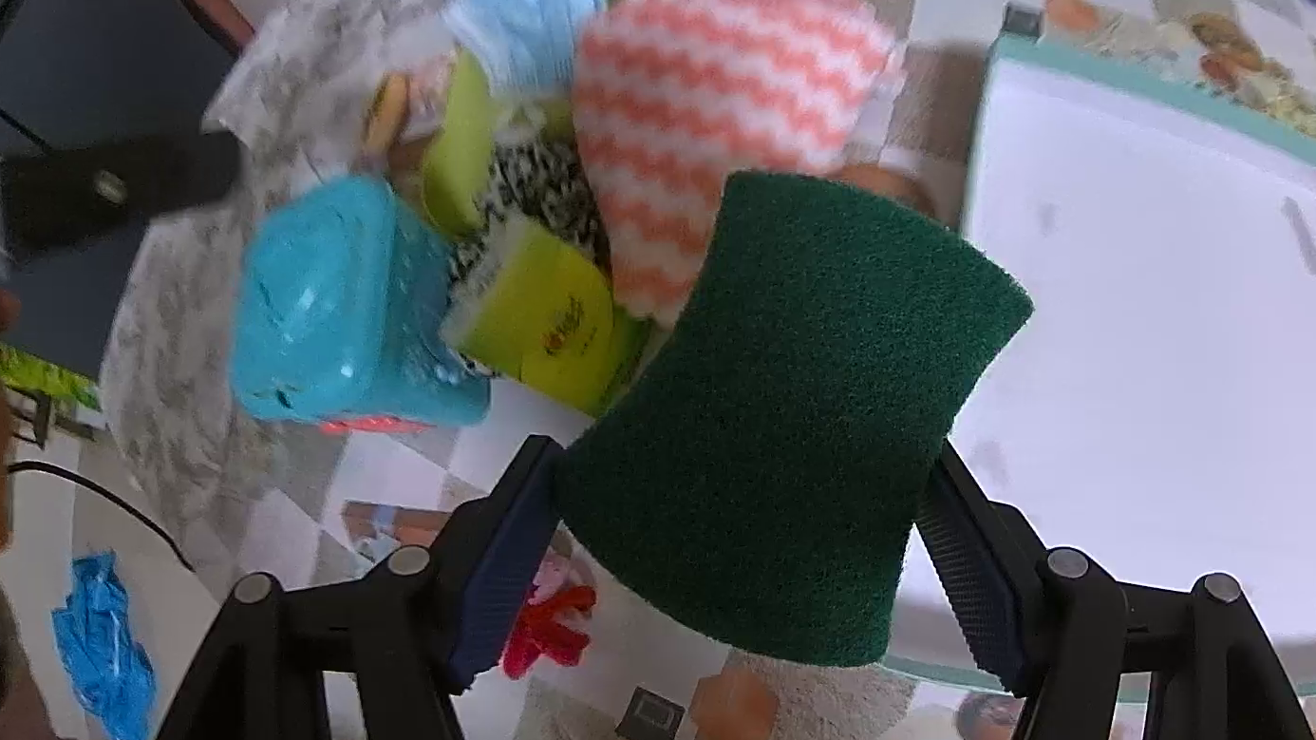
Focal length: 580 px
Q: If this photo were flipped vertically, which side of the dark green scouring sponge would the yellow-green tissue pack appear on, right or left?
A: left
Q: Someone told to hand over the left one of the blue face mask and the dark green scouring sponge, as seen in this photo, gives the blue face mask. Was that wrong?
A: no
